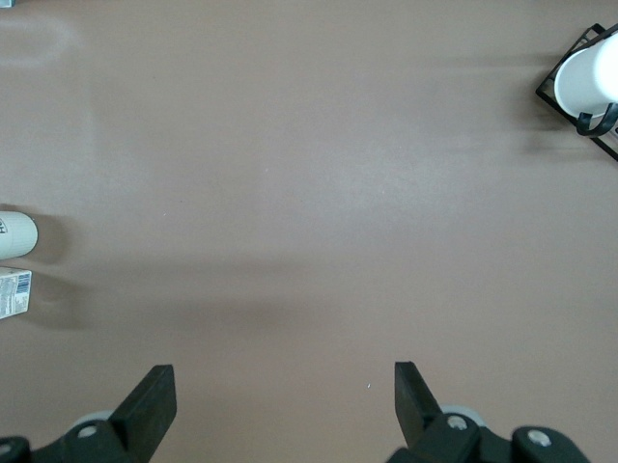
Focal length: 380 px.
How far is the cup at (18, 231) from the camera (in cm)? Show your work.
Actual size ~ 7.0 cm
Edge pixels: (18, 212), (18, 256)
Size in the image = 256 - 212 = 44 px
Depth = focal length * actual size / size in the image = 380 * 7.0 / 44 = 60.5 cm
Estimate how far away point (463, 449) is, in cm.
9.4
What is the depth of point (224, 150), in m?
0.608
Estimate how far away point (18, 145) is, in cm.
61.8
